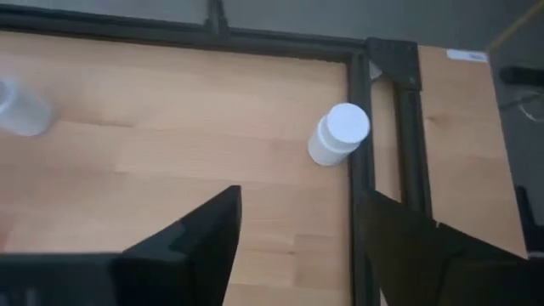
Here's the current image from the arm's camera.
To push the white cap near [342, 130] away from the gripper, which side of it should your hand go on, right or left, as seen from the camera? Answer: left
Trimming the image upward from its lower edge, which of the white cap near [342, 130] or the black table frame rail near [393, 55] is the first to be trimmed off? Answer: the white cap
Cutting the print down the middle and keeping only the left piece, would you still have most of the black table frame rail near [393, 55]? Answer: no
